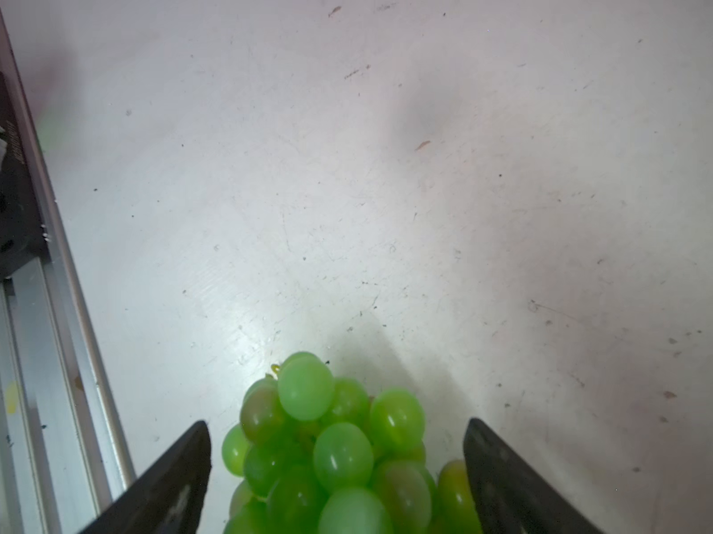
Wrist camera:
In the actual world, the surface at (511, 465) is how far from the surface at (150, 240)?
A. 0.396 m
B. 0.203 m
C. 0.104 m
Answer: B
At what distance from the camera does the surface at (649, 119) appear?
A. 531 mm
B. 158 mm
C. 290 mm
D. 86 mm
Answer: B
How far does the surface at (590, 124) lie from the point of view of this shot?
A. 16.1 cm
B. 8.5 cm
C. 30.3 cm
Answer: A
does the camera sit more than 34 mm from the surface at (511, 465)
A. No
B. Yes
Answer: B
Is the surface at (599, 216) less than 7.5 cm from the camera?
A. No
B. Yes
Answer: A
